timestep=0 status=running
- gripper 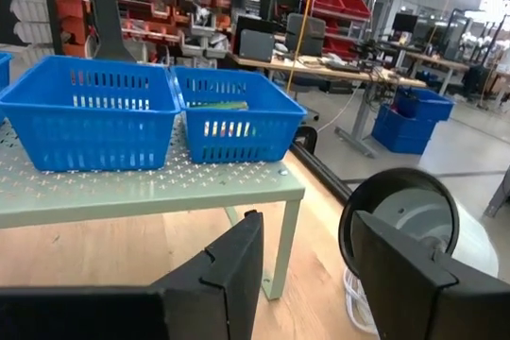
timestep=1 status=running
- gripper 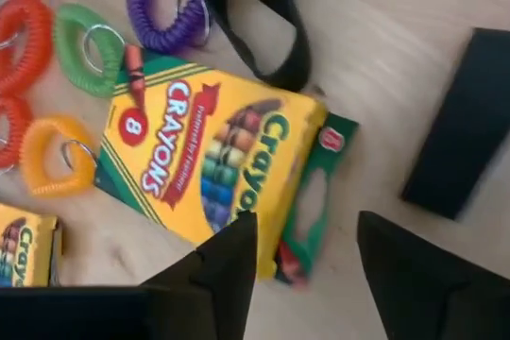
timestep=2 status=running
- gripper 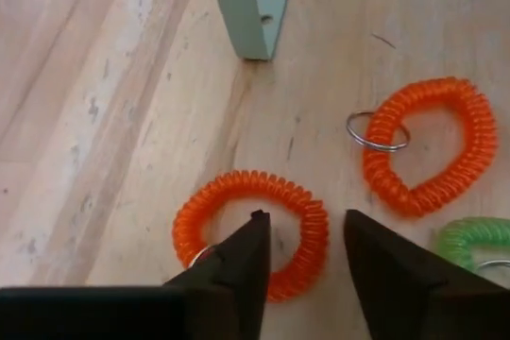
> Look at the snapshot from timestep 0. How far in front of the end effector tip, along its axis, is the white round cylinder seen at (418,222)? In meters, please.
0.213 m
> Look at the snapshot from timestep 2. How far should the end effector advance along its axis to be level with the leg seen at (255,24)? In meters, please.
0.034 m
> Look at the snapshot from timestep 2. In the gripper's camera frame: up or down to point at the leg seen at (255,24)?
Up
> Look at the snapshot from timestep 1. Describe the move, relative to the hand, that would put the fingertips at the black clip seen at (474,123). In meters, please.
0.053 m right, 0.036 m up, 0.001 m forward
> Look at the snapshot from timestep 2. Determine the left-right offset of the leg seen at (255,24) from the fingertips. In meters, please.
0.019 m left
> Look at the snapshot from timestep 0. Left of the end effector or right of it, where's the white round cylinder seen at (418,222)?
Right
